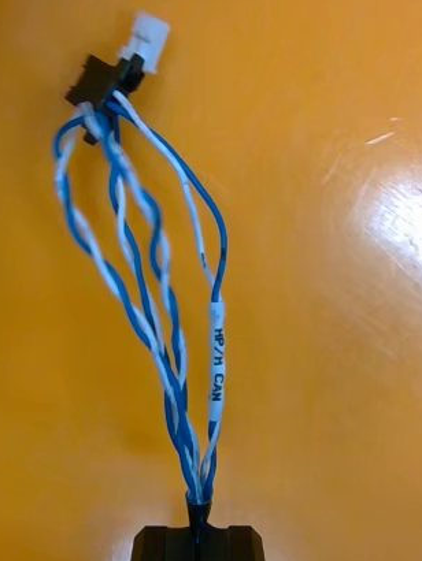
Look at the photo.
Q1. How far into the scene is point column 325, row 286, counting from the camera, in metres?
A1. 0.114 m

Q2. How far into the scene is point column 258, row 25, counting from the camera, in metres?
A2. 0.096 m

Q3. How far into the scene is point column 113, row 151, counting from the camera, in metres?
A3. 0.098 m

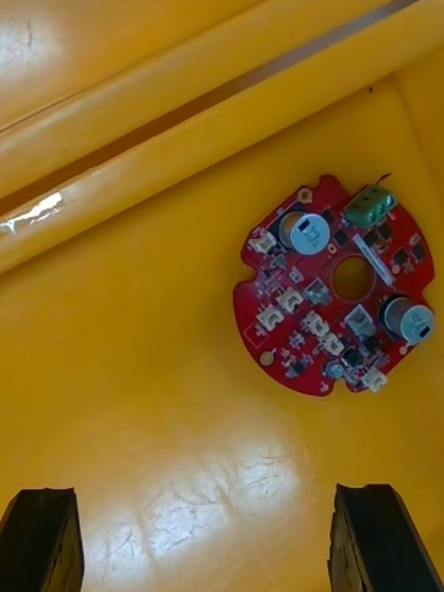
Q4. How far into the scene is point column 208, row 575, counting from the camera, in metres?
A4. 0.290 m

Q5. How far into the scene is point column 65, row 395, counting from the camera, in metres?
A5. 0.249 m

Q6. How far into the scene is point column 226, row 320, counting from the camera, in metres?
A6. 0.247 m

